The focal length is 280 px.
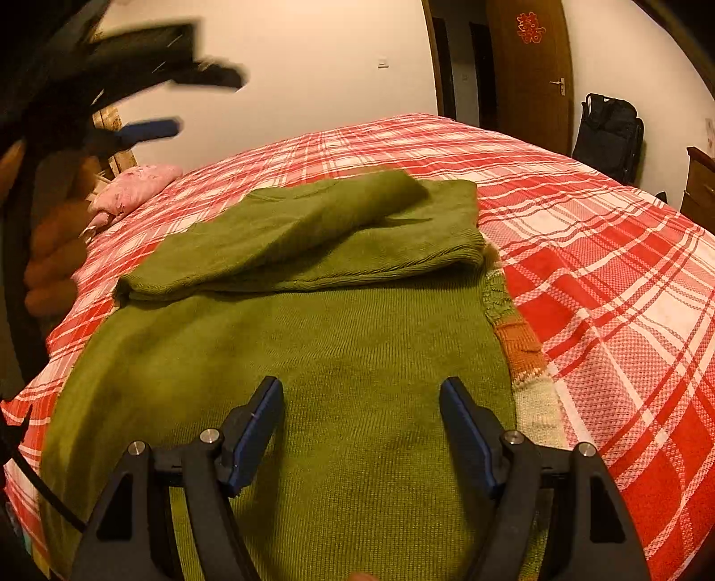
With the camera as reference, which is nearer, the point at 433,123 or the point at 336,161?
the point at 336,161

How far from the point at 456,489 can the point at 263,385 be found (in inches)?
3.41

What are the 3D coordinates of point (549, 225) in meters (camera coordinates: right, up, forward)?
(0.185, 0.080, 0.214)

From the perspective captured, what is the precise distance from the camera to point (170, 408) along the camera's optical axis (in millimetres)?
129

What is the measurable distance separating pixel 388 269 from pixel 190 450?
5.92 inches

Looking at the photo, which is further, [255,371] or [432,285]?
[432,285]

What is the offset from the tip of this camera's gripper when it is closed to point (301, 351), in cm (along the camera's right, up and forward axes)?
(-3.3, 1.2, 1.8)

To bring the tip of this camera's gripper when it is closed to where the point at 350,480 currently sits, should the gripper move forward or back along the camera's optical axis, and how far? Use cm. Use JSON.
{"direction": "back", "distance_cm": 3.5}

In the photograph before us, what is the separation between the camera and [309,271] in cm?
19.1

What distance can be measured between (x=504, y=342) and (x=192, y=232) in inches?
16.03

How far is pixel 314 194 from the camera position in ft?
1.096

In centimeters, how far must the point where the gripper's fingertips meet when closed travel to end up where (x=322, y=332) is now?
4.1

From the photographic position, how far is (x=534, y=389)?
9.8 centimetres

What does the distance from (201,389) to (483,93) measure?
14.631 feet

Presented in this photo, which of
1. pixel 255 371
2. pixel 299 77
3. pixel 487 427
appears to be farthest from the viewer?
pixel 299 77

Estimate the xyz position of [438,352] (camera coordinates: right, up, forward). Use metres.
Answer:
(0.038, -0.022, 0.130)

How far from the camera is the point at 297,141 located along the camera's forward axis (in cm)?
93.7

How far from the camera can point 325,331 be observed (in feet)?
0.512

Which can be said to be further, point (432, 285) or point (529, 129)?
point (529, 129)

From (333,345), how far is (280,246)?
8.6 centimetres

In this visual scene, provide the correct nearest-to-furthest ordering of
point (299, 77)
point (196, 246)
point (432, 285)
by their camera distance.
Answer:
point (432, 285)
point (196, 246)
point (299, 77)

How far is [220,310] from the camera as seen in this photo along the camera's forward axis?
0.613ft

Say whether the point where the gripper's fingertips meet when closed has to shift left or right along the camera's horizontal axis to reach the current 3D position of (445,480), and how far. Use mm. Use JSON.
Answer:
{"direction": "right", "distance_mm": 32}

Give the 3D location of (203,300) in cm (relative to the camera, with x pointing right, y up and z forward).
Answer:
(-12.6, 0.5, 19.5)

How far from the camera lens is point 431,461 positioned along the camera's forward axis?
9.4cm

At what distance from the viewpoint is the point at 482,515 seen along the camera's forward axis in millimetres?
71

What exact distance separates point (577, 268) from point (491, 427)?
0.534 ft
